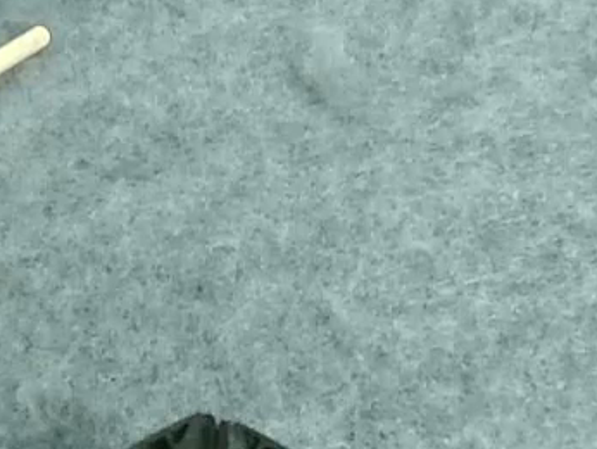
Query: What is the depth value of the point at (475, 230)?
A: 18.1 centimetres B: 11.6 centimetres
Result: A
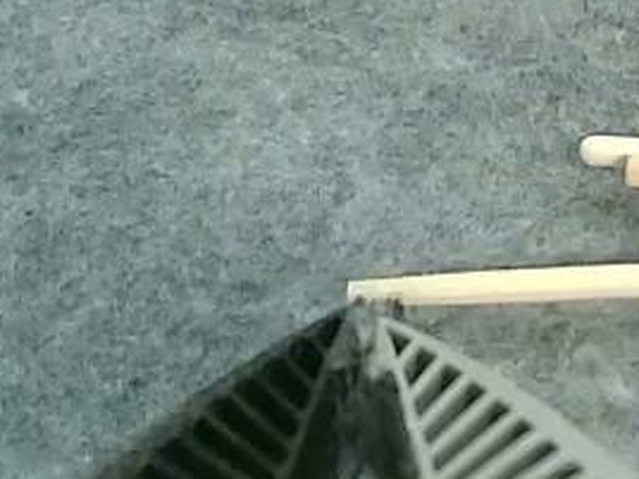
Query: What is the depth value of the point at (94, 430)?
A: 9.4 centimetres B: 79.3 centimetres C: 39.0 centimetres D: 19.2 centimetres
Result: D
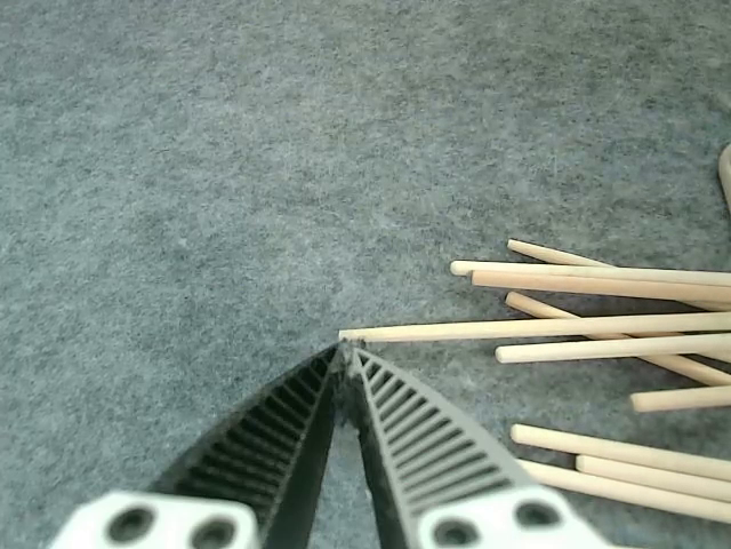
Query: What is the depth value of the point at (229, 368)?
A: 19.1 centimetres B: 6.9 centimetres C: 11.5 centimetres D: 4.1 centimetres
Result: A
